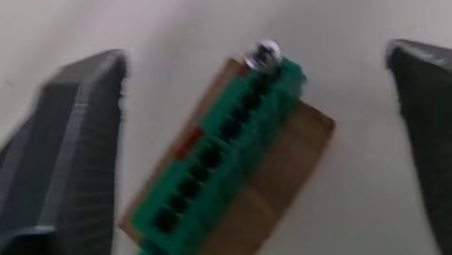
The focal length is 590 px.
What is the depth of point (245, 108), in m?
0.113
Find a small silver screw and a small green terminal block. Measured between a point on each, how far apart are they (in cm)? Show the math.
Small silver screw: pixel (264, 58), depth ≈ 11.3 cm
Small green terminal block: pixel (218, 154), depth ≈ 11.1 cm
Offset in the image plane ≈ 2.0 cm
Depth offset = 11.3 − 11.1 = 0.2 cm
Total distance = √(offset in the image plane² + depth offset²) = √(2.0² + 0.2²) = 2.0 cm
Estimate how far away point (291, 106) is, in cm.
11.7
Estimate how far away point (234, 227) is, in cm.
11.2
